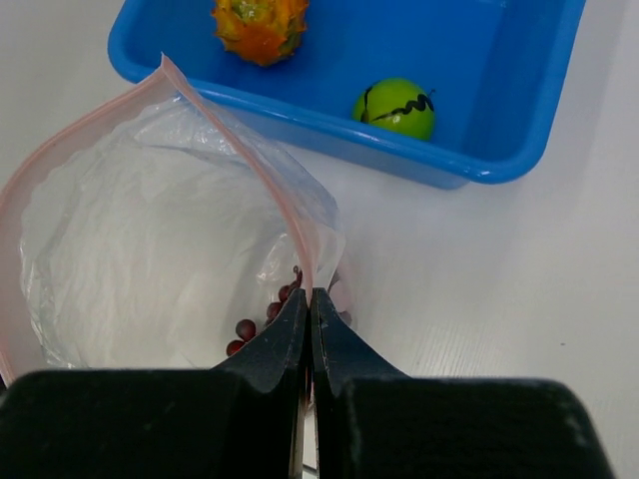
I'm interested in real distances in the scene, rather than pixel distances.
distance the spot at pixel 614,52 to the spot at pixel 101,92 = 617 mm
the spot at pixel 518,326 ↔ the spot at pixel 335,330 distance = 351 mm
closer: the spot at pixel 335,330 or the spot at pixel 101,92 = The spot at pixel 335,330
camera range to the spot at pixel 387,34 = 469 mm
